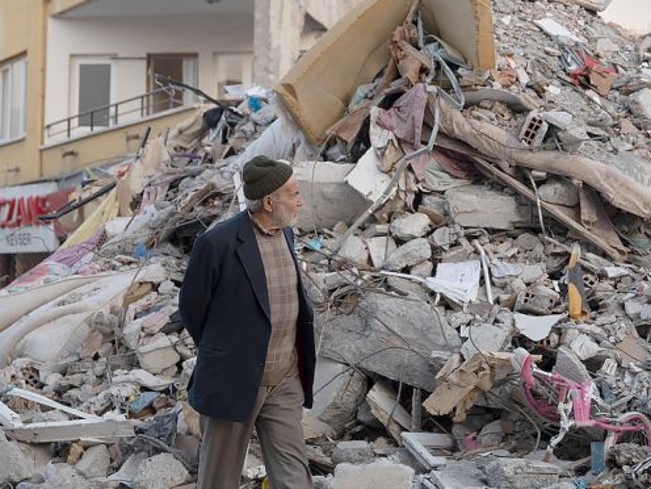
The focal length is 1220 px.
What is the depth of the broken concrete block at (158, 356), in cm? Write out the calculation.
Edge pixels: (135, 355), (181, 355)
True size ≈ 30.8 cm
Apparent size = 181 − 135 = 46 px
Depth = focal length × true size ÷ apparent size = 1220 × 30.8 ÷ 46 = 816.9 cm
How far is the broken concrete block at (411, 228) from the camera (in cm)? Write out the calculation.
Edge pixels: (390, 232), (431, 221)
True size ≈ 31.2 cm
Apparent size = √((431 − 390)² + (232 − 221)²) = 42 px
Depth = focal length × true size ÷ apparent size = 1220 × 31.2 ÷ 42 = 906.3 cm
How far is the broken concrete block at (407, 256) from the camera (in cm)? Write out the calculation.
Edge pixels: (382, 265), (431, 246)
True size ≈ 36.7 cm
Apparent size = √((431 − 382)² + (265 − 246)²) = 53 px
Depth = focal length × true size ÷ apparent size = 1220 × 36.7 ÷ 53 = 844.8 cm
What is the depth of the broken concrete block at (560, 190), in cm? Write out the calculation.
Edge pixels: (537, 188), (578, 197)
True size ≈ 32.0 cm
Apparent size = √((578 − 537)² + (197 − 188)²) = 42 px
Depth = focal length × true size ÷ apparent size = 1220 × 32.0 ÷ 42 = 929.5 cm
